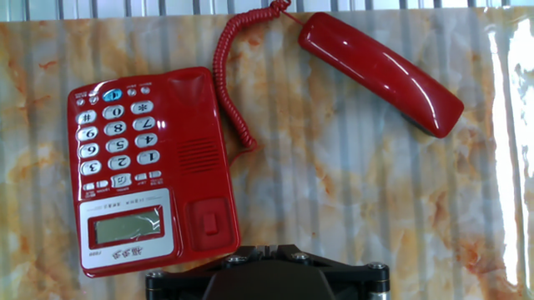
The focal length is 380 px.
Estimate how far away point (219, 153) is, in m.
0.40
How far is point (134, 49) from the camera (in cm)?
44.1
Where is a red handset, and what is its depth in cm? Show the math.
Location: (370, 62)
Opposite edges: (307, 21), (456, 122)
Size in the image = √((456 − 307)² + (122 − 21)²) = 180 px
Real size ≈ 19.4 cm
Distance from the camera = focal length × real size ÷ size in the image = 380 × 19.4 ÷ 180 = 41.0 cm
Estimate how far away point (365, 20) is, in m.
0.44
